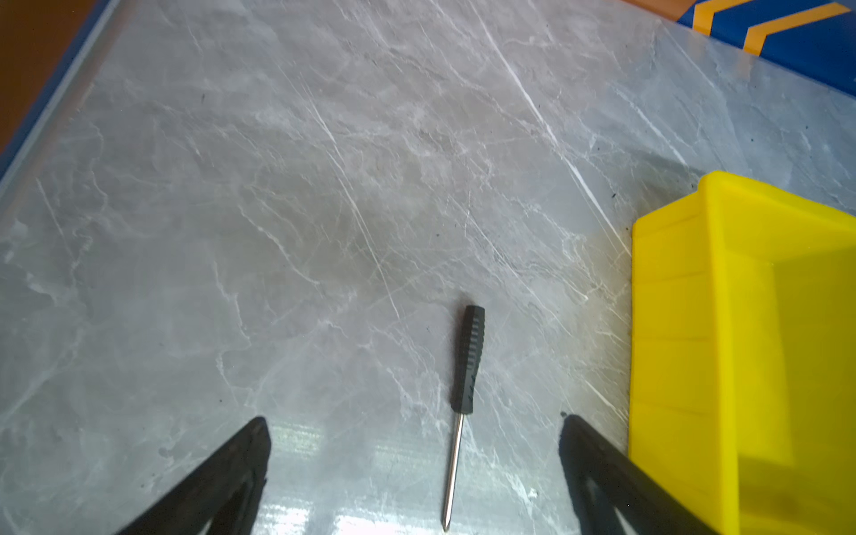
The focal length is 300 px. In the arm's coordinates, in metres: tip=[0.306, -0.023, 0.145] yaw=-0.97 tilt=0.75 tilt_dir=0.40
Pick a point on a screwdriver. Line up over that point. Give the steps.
Screwdriver: at (471, 342)
Where the gripper would land: (382, 387)
Gap right in the picture ~ 0.063 m
Gap up in the picture ~ 0.030 m
Picture right, in the arm's axes = (cos(yaw), sin(yaw)) = (cos(-0.97), sin(-0.97)) = (0.565, -0.825)
Picture up, in the arm's axes = (-sin(yaw), cos(yaw)) = (0.825, 0.565)
Move = gap right * picture right + gap up * picture up = 0.063 * (0.565, -0.825) + 0.030 * (0.825, 0.565) = (0.060, -0.035) m
Target = tip + move = (0.306, -0.023) + (0.060, -0.035) = (0.366, -0.058) m
Distance to move = sqrt(0.060**2 + (-0.035)**2) = 0.069 m
Lined up already (within 0.02 m)? 0.069 >= 0.02, so no
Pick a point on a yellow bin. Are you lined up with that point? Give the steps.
Yellow bin: at (744, 380)
Where the gripper would land: (382, 387)
Gap right in the picture ~ 0.327 m
Gap up in the picture ~ -0.001 m
Picture right, in the arm's axes = (cos(yaw), sin(yaw)) = (cos(-0.97), sin(-0.97)) = (0.565, -0.825)
Picture up, in the arm's axes = (-sin(yaw), cos(yaw)) = (0.825, 0.565)
Move = gap right * picture right + gap up * picture up = 0.327 * (0.565, -0.825) + (-0.001) * (0.825, 0.565) = (0.184, -0.270) m
Target = tip + move = (0.306, -0.023) + (0.184, -0.270) = (0.490, -0.293) m
Distance to move = sqrt(0.184**2 + (-0.270)**2) = 0.327 m
Lined up (within 0.02 m)? 0.327 >= 0.02, so no
